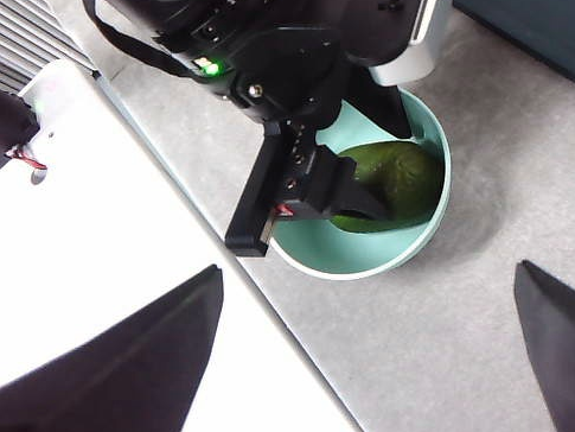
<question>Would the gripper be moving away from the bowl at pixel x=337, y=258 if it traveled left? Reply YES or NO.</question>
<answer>NO</answer>
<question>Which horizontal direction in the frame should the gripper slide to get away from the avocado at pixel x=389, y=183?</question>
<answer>left</answer>
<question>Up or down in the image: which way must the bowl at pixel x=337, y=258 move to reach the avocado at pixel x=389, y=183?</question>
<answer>up</answer>
